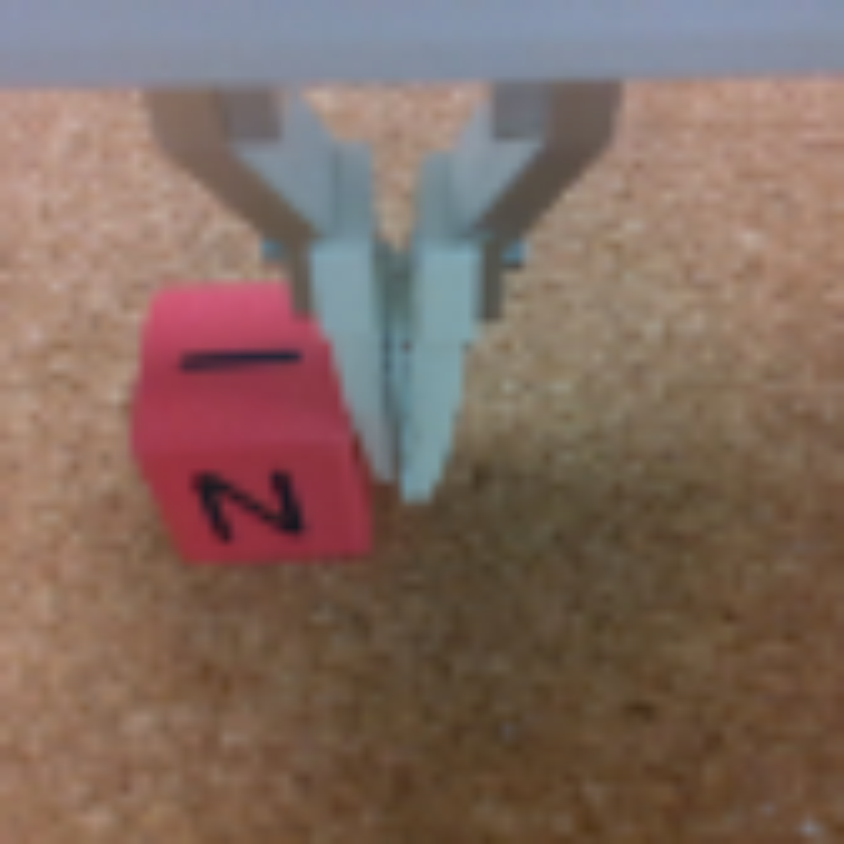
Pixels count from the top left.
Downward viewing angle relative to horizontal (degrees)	54 degrees
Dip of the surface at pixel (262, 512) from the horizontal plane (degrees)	89 degrees
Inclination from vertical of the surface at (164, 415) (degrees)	77 degrees
